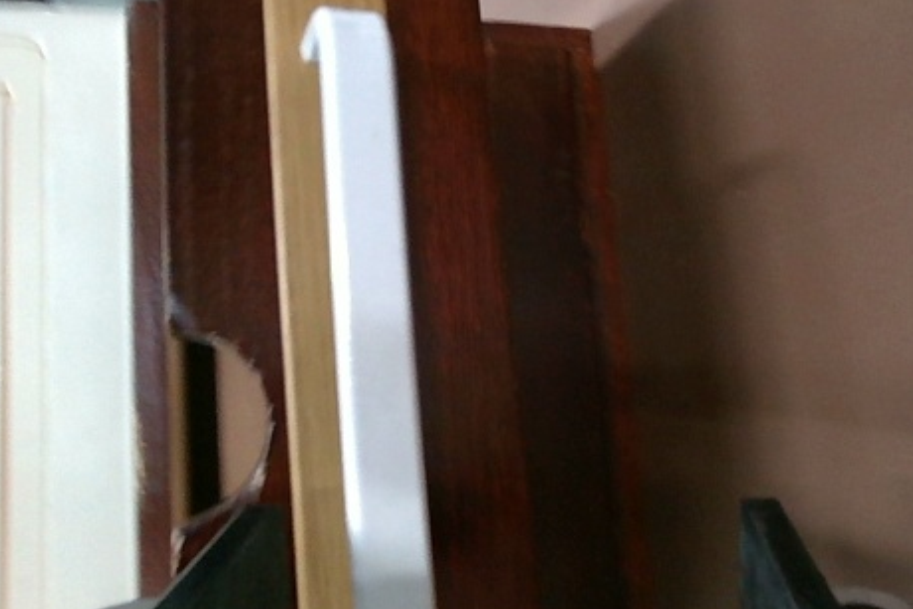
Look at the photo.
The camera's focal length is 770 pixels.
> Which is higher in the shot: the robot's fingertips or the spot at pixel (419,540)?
the robot's fingertips
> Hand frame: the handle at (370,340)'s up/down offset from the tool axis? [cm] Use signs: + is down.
-3.3
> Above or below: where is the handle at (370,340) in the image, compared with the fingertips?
above
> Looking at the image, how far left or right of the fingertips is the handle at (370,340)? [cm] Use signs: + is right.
-2.5
